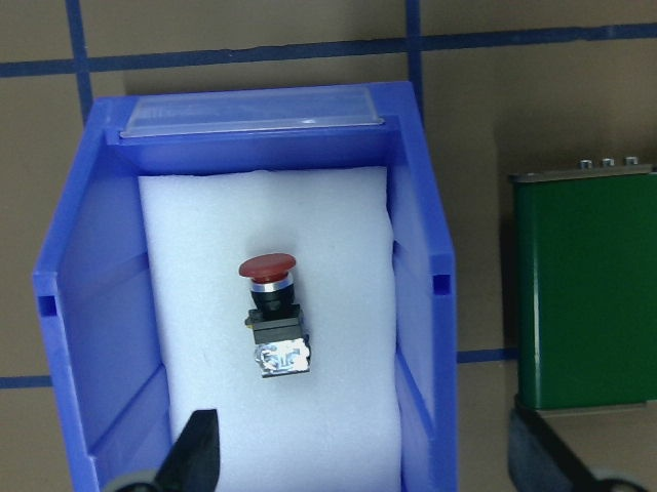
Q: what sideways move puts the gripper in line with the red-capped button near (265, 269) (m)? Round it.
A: Around 0.06 m left.
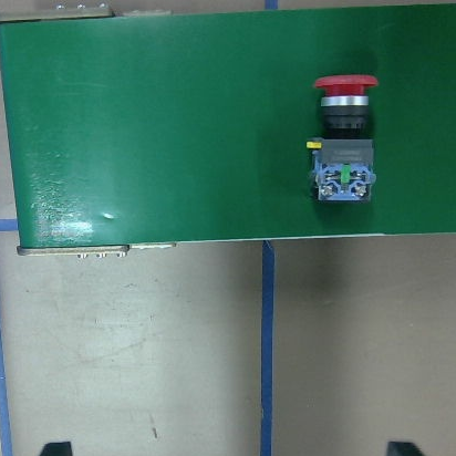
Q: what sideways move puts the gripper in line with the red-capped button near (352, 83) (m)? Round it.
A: Around 0.09 m right.
